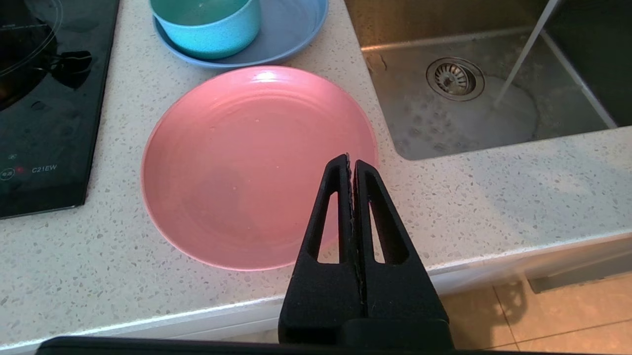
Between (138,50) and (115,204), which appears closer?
(115,204)

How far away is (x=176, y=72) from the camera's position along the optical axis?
356 millimetres

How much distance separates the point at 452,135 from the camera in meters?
0.595

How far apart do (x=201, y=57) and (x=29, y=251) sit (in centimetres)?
24.0

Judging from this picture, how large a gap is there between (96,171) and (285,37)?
25.0cm

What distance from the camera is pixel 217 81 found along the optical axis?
0.318 m

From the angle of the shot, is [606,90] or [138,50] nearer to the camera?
[138,50]

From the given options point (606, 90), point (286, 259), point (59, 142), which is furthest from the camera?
point (606, 90)

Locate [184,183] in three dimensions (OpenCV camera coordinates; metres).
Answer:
(-0.120, 0.002, 0.291)

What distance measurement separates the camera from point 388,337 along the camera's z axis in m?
0.065

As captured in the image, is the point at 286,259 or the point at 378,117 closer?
the point at 286,259

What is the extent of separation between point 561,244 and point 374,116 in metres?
0.205

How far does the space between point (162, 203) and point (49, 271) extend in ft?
0.344

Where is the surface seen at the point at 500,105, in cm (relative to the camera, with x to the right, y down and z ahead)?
(36.3, -15.1, 62.9)

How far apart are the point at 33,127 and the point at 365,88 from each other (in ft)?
1.133

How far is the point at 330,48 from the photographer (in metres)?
0.385

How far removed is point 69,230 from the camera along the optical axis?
0.277 m

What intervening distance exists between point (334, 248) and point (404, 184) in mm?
94

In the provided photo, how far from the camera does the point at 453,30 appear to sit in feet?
2.254

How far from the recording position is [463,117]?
61.5cm

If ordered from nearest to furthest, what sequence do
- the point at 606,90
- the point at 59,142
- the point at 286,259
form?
the point at 286,259, the point at 59,142, the point at 606,90

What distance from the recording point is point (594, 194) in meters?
0.294

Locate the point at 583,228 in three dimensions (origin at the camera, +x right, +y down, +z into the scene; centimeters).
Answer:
(23.6, 4.2, 28.1)
